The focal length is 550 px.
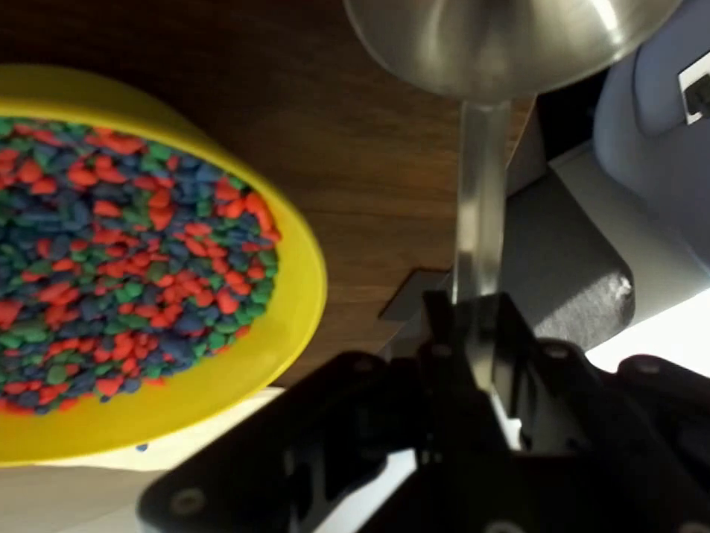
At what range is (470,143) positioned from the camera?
0.14 m

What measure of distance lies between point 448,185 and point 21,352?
0.20 m

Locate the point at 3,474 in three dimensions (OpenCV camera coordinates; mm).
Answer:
(-231, 137, 363)

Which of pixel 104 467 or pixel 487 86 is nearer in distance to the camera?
pixel 487 86

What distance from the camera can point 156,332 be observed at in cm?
23.9

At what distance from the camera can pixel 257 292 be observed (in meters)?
0.22

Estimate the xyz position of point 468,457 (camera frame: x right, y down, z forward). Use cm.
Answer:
(1.8, 3.0, 8.5)

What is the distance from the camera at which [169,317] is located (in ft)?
0.77

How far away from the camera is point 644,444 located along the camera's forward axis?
0.09 m

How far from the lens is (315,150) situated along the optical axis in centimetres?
23.2

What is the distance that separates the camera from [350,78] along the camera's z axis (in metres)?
0.21

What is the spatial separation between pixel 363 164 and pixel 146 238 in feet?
0.32

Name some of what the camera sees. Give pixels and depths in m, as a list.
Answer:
- yellow bowl (293, 297): 0.216 m
- silver spoon (483, 162): 0.142 m

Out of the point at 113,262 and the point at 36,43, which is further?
the point at 113,262

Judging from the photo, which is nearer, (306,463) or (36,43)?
(306,463)

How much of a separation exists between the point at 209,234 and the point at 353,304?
146 millimetres

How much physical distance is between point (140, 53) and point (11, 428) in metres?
0.16

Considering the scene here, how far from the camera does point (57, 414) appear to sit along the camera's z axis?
237 millimetres
